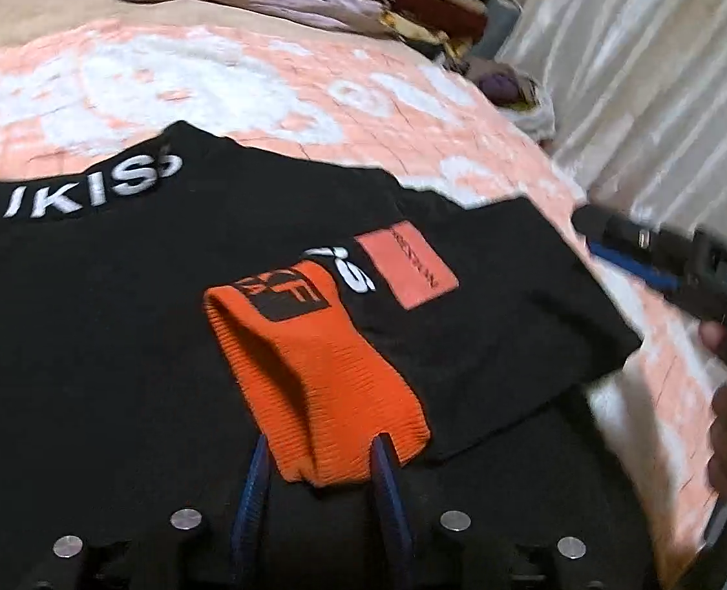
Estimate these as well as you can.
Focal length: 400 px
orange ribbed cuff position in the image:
(316, 374)
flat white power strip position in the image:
Not in the image.
